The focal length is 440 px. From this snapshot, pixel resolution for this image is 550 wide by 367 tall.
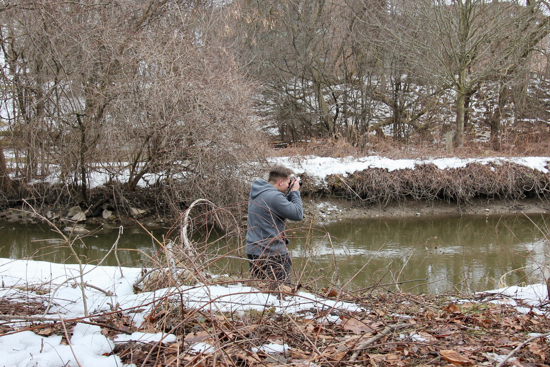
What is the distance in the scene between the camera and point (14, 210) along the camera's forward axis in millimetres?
9949

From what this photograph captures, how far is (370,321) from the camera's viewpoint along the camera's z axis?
9.83 ft

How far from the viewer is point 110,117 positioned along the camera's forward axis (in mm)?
10660

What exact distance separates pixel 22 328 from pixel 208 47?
9.89 metres

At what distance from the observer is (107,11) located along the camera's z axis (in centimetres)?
1109

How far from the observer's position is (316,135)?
66.3ft

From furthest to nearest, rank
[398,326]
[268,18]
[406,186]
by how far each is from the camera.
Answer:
1. [268,18]
2. [406,186]
3. [398,326]

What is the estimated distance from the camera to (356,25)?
18.2 metres

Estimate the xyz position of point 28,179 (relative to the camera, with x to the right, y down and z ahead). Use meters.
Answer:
(-6.54, -0.11, 11.98)

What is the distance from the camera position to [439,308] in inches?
141

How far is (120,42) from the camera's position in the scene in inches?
410

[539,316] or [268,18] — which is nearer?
[539,316]

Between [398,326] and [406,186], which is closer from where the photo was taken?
[398,326]

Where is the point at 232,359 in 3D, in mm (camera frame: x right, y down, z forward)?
(-215, 899, 2265)

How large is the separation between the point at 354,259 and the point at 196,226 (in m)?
3.69

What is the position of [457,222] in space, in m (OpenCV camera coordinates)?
(5.17, 1.11, 12.30)

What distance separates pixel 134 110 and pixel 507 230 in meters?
9.78

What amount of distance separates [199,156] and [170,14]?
415 centimetres

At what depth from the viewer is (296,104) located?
65.0ft

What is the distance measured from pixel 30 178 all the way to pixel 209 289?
35.7 ft

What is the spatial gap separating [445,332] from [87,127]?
1036 cm

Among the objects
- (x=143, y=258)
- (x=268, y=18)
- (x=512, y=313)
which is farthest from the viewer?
(x=268, y=18)

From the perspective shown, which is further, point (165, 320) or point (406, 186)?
point (406, 186)
